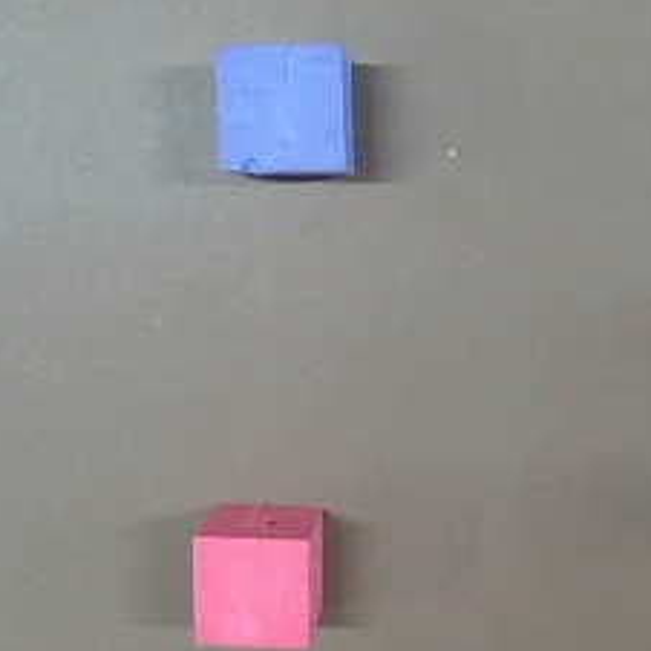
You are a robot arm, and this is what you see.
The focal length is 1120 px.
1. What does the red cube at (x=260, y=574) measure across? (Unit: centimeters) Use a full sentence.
The real-world width of the red cube at (x=260, y=574) is close to 6.8 cm.
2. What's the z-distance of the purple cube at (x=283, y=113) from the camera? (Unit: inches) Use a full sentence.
The purple cube at (x=283, y=113) appears at a camera distance of 21.0 in.
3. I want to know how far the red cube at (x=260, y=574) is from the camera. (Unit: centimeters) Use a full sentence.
The red cube at (x=260, y=574) has a depth from the camera of 57.2 cm.
